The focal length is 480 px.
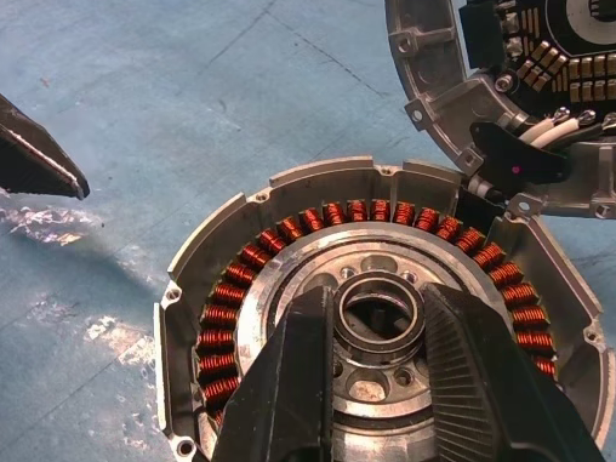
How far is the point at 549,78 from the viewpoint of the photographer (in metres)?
0.103

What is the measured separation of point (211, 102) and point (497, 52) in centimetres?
13.3

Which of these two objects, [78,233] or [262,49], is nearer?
[78,233]

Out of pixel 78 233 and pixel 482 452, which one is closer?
pixel 482 452

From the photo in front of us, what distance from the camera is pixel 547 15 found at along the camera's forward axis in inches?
3.85

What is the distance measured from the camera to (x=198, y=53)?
231 millimetres

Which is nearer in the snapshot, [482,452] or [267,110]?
[482,452]

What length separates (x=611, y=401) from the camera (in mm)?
90

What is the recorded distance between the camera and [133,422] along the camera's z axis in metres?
0.127

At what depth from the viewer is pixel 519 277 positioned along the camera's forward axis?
112 mm

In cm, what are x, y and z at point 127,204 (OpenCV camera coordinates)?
(-6.5, -1.0, 17.5)

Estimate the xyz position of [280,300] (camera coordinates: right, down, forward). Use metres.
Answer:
(-0.006, 0.016, 0.113)

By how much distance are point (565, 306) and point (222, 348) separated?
3.11 inches

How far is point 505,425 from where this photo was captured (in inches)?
2.37

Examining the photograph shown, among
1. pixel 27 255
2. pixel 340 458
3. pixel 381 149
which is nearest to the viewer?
pixel 340 458

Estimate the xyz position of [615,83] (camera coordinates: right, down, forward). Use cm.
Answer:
(6.2, -3.0, 9.5)

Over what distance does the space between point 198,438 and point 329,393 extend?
4.5 centimetres

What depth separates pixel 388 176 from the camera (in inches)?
5.15

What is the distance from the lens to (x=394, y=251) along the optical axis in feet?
0.371

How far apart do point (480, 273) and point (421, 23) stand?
0.195 ft

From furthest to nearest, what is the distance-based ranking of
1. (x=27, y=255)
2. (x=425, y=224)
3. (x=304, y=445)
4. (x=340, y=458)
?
(x=27, y=255), (x=425, y=224), (x=340, y=458), (x=304, y=445)

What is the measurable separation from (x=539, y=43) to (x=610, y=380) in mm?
71

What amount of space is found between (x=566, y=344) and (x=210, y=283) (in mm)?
85
